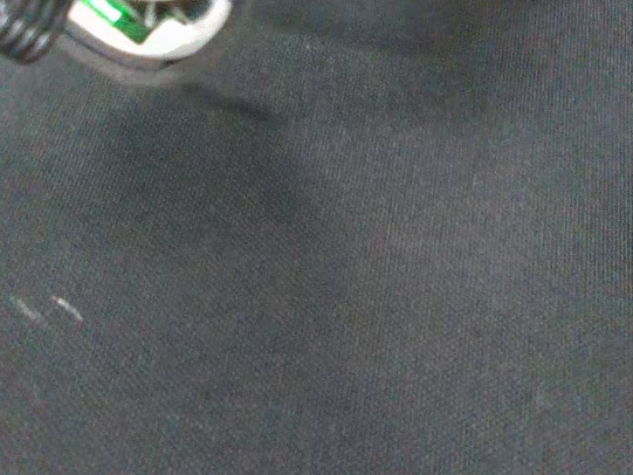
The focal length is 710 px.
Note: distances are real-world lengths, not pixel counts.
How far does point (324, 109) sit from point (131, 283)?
0.05 metres

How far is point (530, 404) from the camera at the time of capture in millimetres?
115

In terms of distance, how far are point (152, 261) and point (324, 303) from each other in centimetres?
3.0

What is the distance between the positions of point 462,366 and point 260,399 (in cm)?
3.3

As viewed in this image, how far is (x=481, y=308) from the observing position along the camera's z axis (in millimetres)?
121

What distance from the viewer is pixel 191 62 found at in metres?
0.14

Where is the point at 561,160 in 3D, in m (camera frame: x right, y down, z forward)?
(0.046, -0.014, 0.134)

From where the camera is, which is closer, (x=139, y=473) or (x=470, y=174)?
(x=139, y=473)

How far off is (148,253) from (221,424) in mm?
32

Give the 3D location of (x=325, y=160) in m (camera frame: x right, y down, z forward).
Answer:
(0.002, -0.014, 0.131)

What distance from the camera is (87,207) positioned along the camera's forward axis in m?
0.12

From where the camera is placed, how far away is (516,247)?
126 millimetres

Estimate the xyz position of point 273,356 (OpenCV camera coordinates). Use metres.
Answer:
(-0.007, 0.019, 0.115)

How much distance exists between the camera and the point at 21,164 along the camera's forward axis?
126mm

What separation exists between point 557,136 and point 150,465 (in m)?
0.09

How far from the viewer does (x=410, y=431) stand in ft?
0.37

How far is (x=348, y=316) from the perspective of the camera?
11.9 cm

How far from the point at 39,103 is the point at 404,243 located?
0.07 metres

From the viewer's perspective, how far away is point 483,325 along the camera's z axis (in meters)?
0.12
